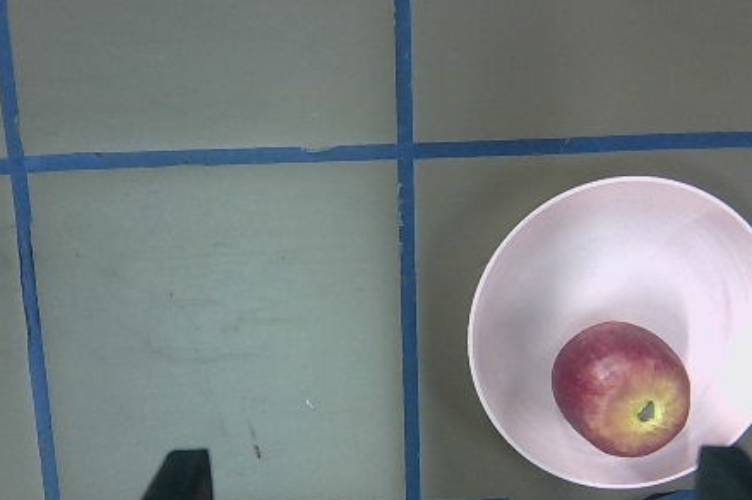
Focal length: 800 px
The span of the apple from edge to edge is 80 mm.
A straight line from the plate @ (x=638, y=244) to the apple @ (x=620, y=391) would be 104 mm long.
